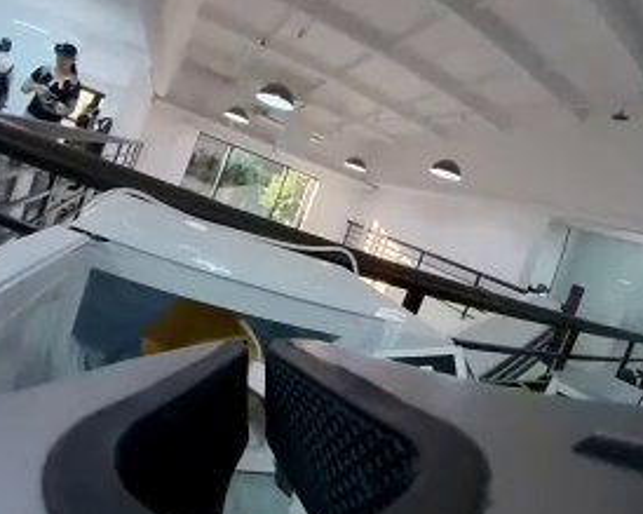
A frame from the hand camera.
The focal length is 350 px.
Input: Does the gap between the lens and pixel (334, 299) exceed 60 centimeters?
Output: no
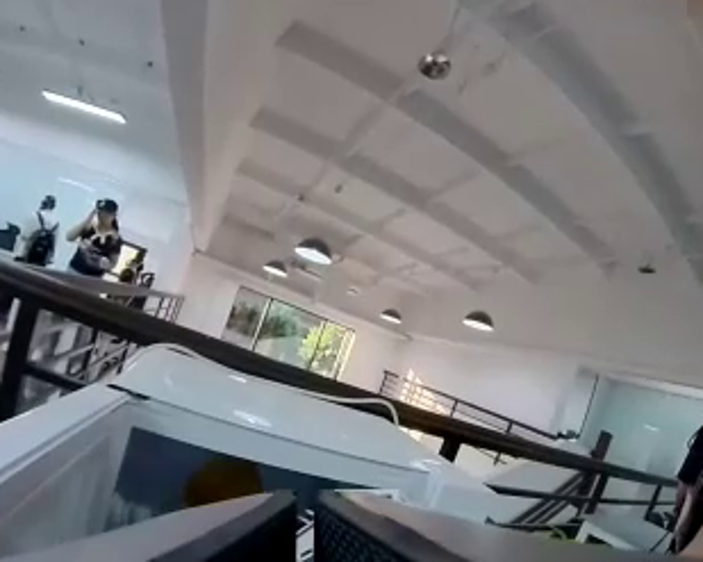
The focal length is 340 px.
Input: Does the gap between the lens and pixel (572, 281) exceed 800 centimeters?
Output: no
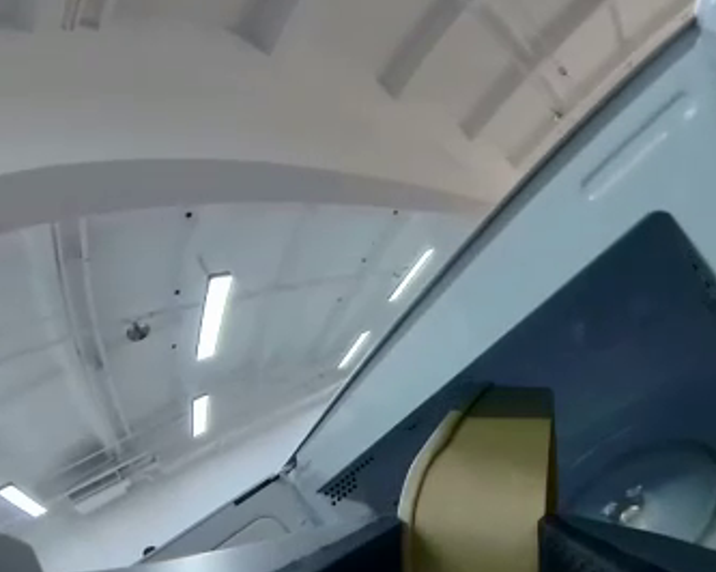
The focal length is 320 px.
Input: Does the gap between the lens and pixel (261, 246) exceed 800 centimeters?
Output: no
